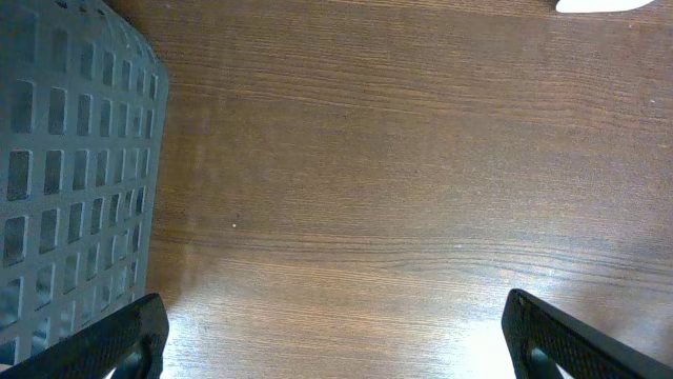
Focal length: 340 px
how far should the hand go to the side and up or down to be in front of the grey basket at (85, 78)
Slide 0.167 m left and 0.040 m up.
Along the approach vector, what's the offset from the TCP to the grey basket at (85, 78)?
Looks like 0.162 m.
